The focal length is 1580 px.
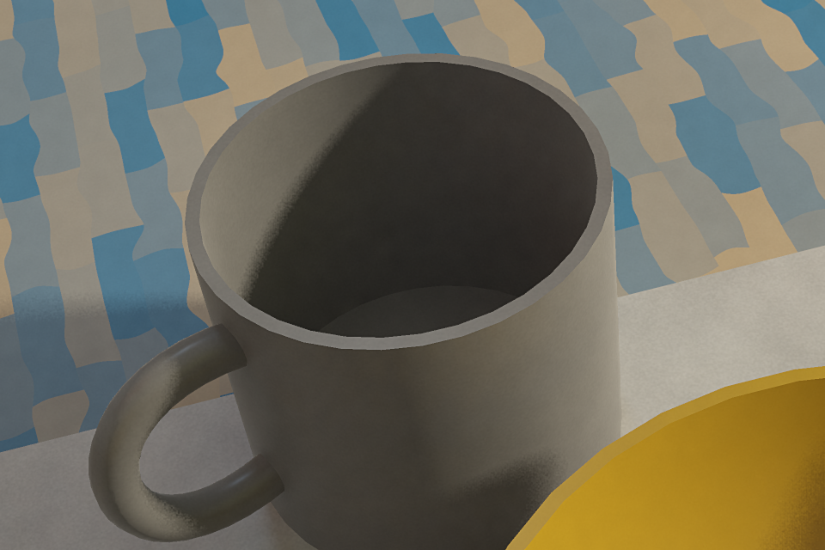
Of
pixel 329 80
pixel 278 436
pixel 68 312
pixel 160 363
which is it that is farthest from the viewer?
pixel 68 312

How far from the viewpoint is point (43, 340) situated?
40.7 centimetres

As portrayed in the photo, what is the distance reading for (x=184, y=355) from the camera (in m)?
0.30

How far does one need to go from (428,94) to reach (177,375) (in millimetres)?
91

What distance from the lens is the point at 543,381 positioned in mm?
309

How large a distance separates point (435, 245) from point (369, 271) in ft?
0.06

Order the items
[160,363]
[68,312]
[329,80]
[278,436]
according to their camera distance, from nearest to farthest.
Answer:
[160,363]
[278,436]
[329,80]
[68,312]

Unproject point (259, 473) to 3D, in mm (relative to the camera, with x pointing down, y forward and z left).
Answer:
(43, 339, 33)

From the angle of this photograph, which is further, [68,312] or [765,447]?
[68,312]

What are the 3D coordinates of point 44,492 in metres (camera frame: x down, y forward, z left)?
(0.051, 0.372, 0.087)

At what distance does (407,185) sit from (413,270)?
29mm

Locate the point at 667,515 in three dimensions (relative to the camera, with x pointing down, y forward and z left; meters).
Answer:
(0.047, 0.308, -0.050)

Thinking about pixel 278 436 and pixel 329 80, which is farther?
pixel 329 80

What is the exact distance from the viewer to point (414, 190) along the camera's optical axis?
37.4cm

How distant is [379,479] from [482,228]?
0.08 metres

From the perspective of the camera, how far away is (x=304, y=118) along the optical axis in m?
0.35

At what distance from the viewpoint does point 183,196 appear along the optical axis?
0.44 meters

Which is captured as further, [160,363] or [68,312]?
[68,312]

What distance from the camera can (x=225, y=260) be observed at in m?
0.34

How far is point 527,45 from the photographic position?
0.47m

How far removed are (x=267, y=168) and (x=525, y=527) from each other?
10.7 centimetres

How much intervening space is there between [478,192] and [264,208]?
0.169 ft

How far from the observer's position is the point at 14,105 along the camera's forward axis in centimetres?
47.7
